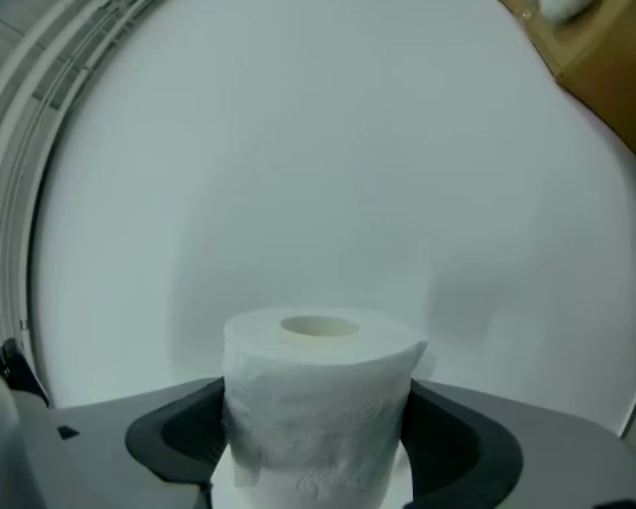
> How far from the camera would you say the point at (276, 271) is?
Around 26.8 centimetres.
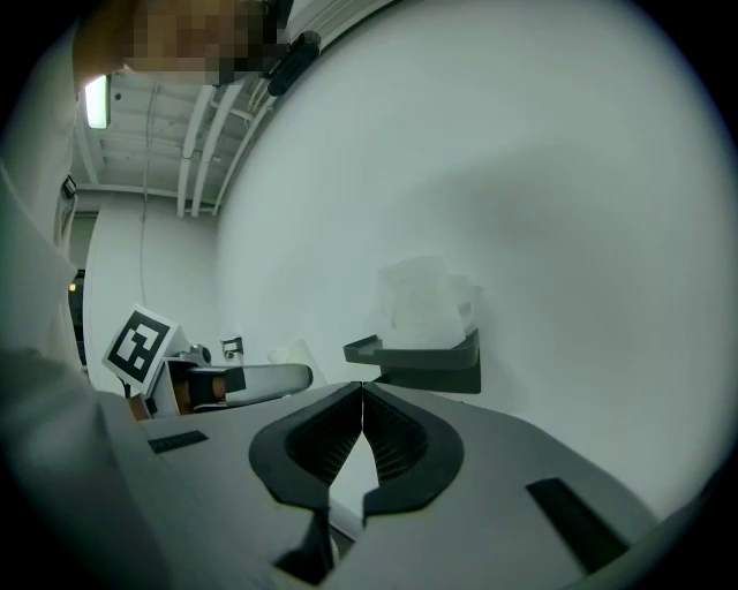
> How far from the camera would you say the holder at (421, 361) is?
Around 17.1 centimetres.
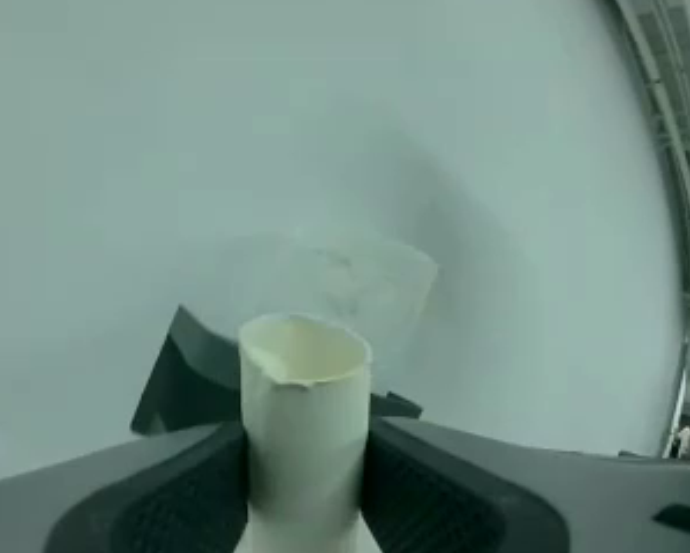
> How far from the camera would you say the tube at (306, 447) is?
Around 8.3 centimetres.
